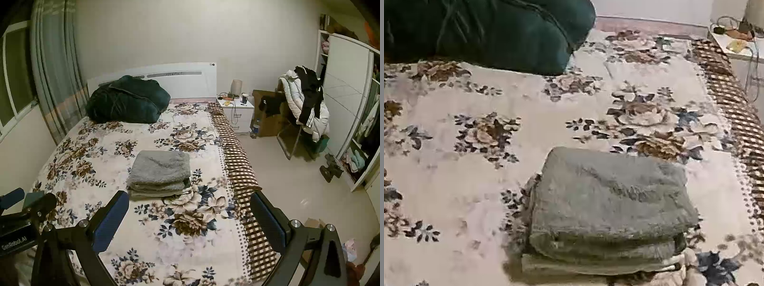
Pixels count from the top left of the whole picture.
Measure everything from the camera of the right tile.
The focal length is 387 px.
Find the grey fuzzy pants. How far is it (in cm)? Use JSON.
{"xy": [610, 212], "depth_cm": 72.9}
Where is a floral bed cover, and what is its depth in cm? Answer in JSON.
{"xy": [442, 190], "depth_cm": 97.4}
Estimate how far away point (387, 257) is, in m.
0.821
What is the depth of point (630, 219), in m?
0.720
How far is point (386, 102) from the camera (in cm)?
124.2
